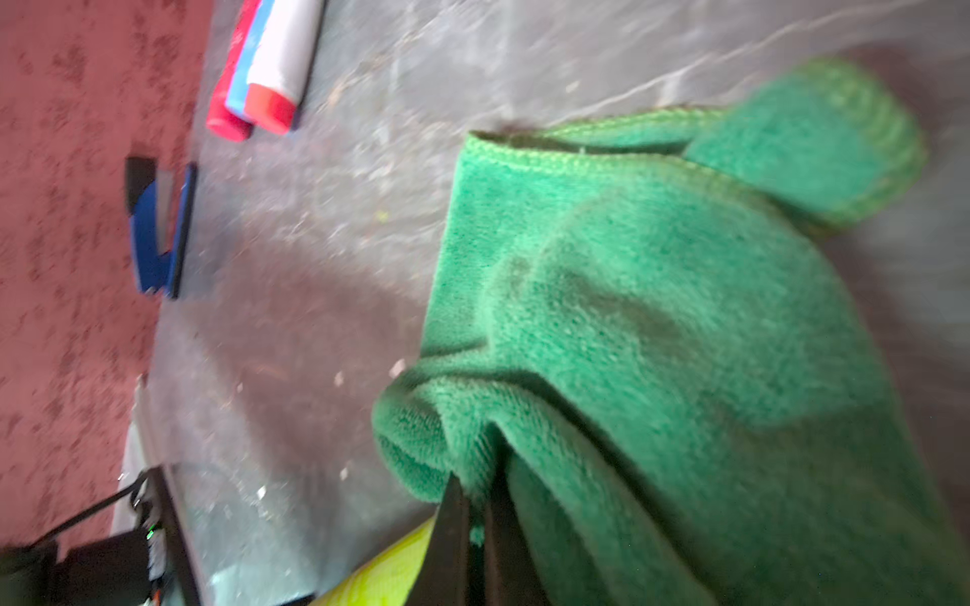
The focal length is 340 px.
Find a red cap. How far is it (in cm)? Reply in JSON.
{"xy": [271, 110], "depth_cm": 22.4}
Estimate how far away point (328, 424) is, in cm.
18.3
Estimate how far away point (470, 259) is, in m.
0.122
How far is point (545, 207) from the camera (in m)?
0.106
